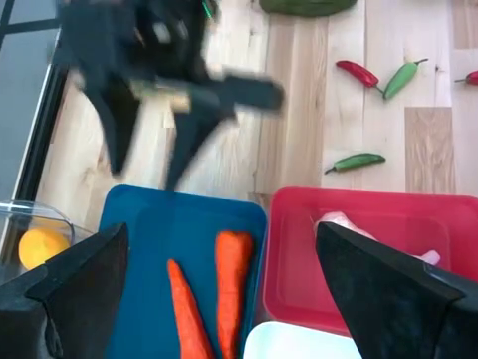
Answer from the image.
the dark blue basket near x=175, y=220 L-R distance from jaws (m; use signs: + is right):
-0.034
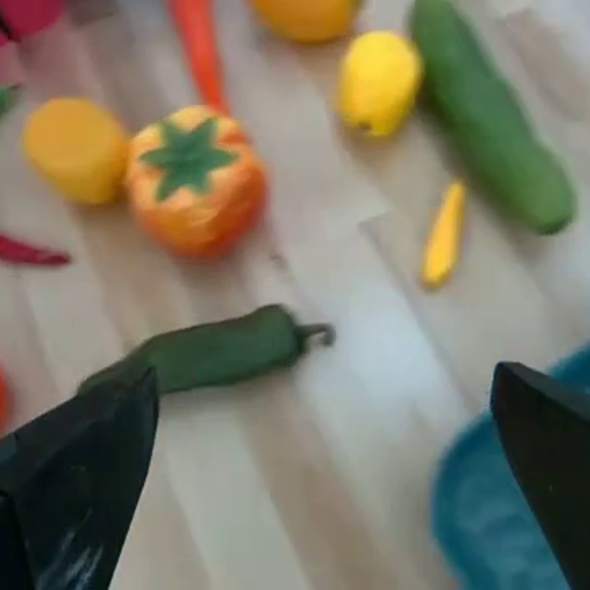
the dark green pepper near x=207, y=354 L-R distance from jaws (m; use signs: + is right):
-0.045
